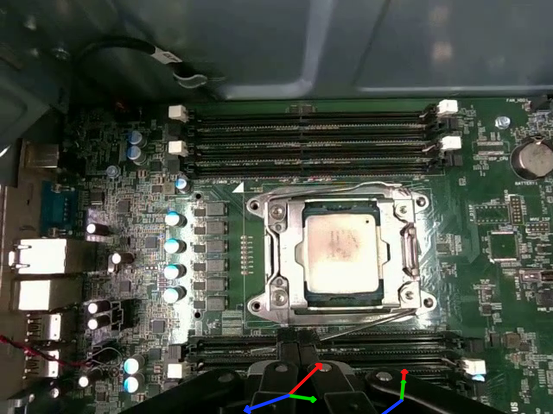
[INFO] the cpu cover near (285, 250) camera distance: 18.5 cm
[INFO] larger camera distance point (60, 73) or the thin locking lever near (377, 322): the thin locking lever near (377, 322)
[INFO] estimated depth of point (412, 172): 19.4 cm
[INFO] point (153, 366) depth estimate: 18.4 cm
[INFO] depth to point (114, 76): 17.4 cm
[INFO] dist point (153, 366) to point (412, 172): 17.9 cm
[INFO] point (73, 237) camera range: 19.2 cm
